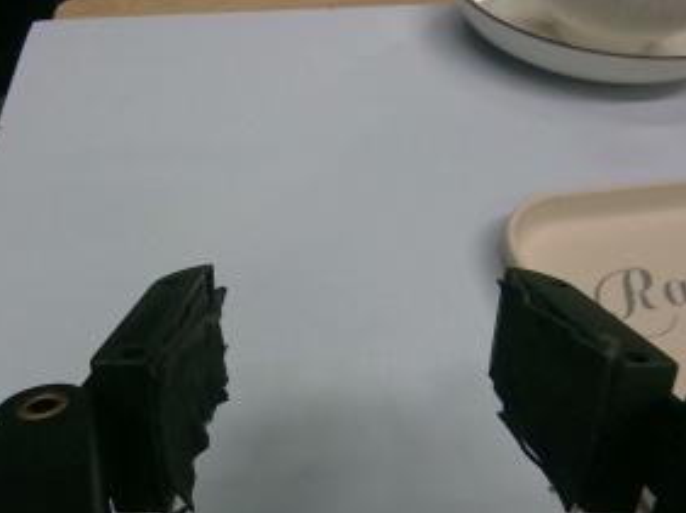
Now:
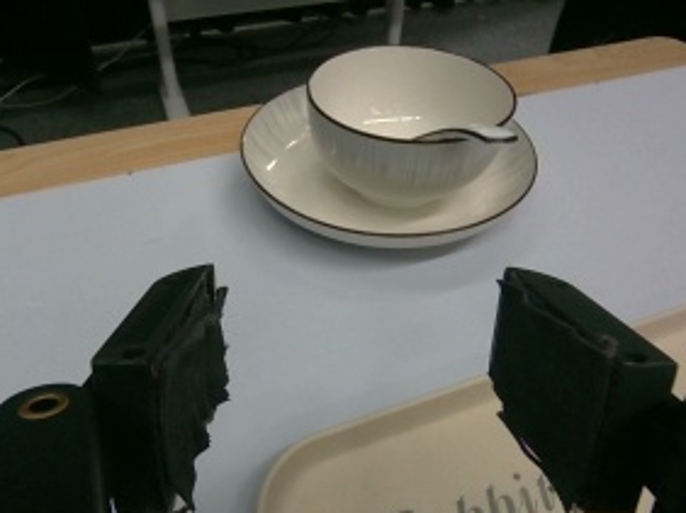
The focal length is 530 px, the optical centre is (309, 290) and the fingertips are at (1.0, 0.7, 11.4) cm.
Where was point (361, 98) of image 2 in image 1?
out of view
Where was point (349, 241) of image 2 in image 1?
[561, 72]
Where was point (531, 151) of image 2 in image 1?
out of view
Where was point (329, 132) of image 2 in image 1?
out of view
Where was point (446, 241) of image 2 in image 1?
[667, 77]
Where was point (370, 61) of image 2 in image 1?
out of view
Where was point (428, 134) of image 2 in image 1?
out of view
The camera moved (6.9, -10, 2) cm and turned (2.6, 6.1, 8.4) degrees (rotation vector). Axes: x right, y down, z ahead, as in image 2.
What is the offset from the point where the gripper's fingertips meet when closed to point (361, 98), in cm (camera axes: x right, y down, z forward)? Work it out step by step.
In image 1: out of view, so can't triangulate
Depth ~ 33.2 cm
Right of the camera = (x - centre x) * depth / focal length = (361 - 309) * 33.2 / 530 = 3.3 cm
Down from the camera = (y - centre y) * depth / focal length = (98 - 290) * 33.2 / 530 = -12.0 cm
From the fingertips = (right, down, depth) - fingertips = (3.3, -12.0, 33.2) - (1.0, 0.7, 11.4) = (2.3, -12.7, 21.8) cm
Between the fingers? no
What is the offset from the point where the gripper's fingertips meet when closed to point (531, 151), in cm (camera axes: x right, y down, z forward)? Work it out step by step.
In image 1: out of view, so can't triangulate
Depth ~ 32.3 cm
Right of the camera = (x - centre x) * depth / focal length = (531 - 309) * 32.3 / 530 = 13.5 cm
Down from the camera = (y - centre y) * depth / focal length = (151 - 290) * 32.3 / 530 = -8.5 cm
From the fingertips = (right, down, depth) - fingertips = (13.5, -8.5, 32.3) - (1.0, 0.7, 11.4) = (12.5, -9.2, 20.9) cm
Between the fingers? no
